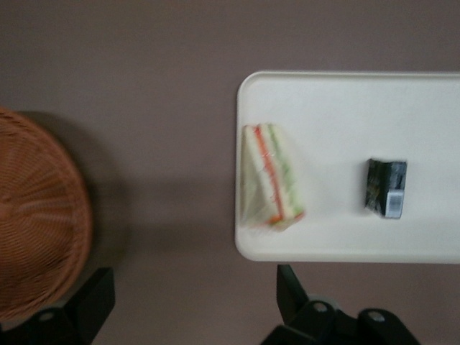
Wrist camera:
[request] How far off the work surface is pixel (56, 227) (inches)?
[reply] Measured up from the work surface, pixel (56, 227) is at 0.6 inches.
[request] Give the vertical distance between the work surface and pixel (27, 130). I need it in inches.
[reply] Measured up from the work surface, pixel (27, 130) is at 2.3 inches.
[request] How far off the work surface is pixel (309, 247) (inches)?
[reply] Pixel (309, 247) is 0.0 inches above the work surface.
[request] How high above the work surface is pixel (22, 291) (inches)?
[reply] Relative to the work surface, the height of pixel (22, 291) is 1.4 inches.
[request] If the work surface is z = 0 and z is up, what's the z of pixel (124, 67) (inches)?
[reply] Relative to the work surface, the height of pixel (124, 67) is 0.0 inches.
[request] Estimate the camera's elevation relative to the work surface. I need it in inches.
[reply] The camera is 15.7 inches above the work surface.
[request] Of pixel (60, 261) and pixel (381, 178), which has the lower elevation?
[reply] Of pixel (60, 261) and pixel (381, 178), pixel (60, 261) is lower.
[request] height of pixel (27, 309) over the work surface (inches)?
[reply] Measured up from the work surface, pixel (27, 309) is at 2.4 inches.
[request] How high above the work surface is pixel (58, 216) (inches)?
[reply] Relative to the work surface, the height of pixel (58, 216) is 0.6 inches.
